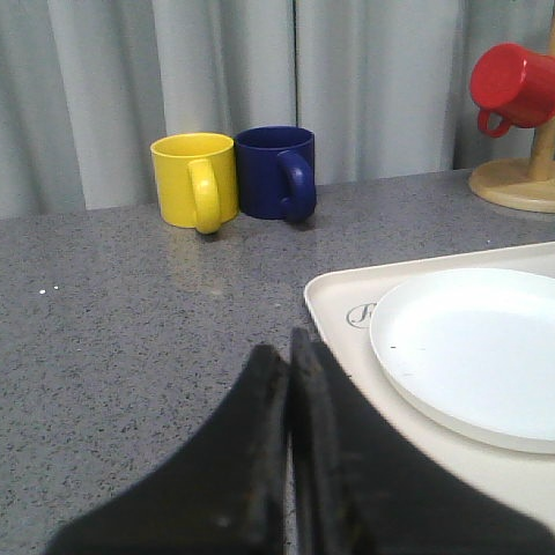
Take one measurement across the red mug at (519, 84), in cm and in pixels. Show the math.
Physical size ≈ 8.6 cm
Edge pixels: (511, 43), (529, 126)
Size in the image = √((529 - 511)² + (126 - 43)²) = 85 px
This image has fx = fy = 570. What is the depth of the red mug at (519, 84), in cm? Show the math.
Depth = focal length · physical size / size in the image = 570 · 8.6 / 85 = 57.7 cm
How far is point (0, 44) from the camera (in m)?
0.599
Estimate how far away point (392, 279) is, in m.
0.491
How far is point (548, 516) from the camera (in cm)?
28.4
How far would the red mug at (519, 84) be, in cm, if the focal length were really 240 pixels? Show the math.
Depth = focal length · physical size / size in the image = 240 · 8.6 / 85 = 24.3 cm
